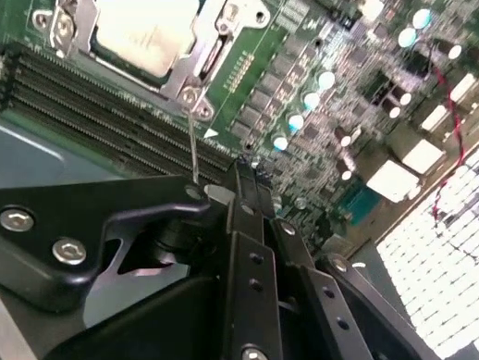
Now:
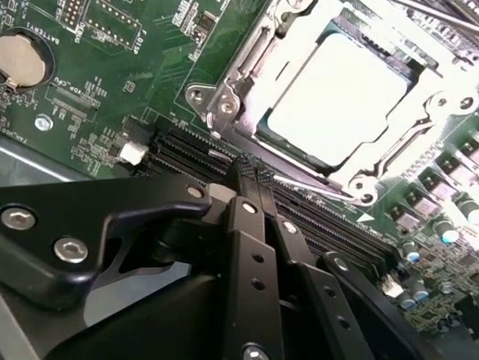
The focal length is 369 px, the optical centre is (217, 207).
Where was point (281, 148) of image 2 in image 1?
[116, 64]
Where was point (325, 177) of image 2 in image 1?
[158, 90]
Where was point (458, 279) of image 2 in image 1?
[310, 195]
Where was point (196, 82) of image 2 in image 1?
[39, 9]
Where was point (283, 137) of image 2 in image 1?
[113, 52]
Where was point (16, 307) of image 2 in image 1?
on the gripper
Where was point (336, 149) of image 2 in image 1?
[157, 61]
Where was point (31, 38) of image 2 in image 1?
out of view
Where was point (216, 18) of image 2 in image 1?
out of view
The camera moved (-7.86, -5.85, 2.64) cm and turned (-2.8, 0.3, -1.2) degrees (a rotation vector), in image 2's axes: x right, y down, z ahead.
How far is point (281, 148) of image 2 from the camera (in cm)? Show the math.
Same point in image 1: (116, 64)
Lens distortion: small
Corrected for the turn = (116, 64) rotated by (2.8, -0.3, 1.2) degrees = (115, 40)
Disparity in x = 115 - 281 = -166 px
Pixels from centre = 115 - 217 = -102 px
Depth = (focal length × move right - pixels from centre × move ahead) / disparity = (369 × (-7.86) - (-102) × 2.64) / (-166) = (-2900.34 - (-269.28)) / (-166) = -2631.06 / (-166) = 15.8 cm
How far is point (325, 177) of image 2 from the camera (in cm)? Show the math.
Same point in image 1: (158, 90)
Lens distortion: small
Corrected for the turn = (158, 90) rotated by (2.8, -0.3, 1.2) degrees = (158, 68)
Disparity in x = 158 - 325 = -167 px
Pixels from centre = 158 - 217 = -59 px
Depth = (focal length × move right - pixels from centre × move ahead) / disparity = (369 × (-7.86) - (-59) × 2.64) / (-167) = (-2900.34 - (-155.76)) / (-167) = -2744.58 / (-167) = 16.4 cm
